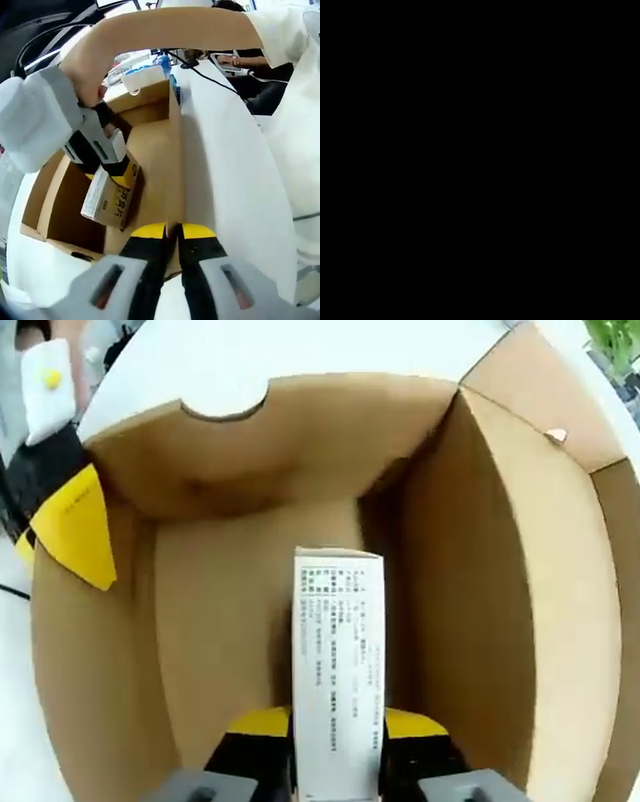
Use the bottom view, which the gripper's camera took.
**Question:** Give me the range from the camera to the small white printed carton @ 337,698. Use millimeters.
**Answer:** approximately 75 millimeters

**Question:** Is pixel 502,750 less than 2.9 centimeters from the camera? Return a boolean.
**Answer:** false

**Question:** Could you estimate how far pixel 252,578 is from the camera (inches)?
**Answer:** approximately 5.7 inches

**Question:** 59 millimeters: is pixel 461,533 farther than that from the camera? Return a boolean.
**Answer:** true

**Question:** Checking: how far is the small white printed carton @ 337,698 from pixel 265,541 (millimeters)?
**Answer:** approximately 98 millimeters

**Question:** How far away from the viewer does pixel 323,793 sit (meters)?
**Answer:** approximately 0.067 meters

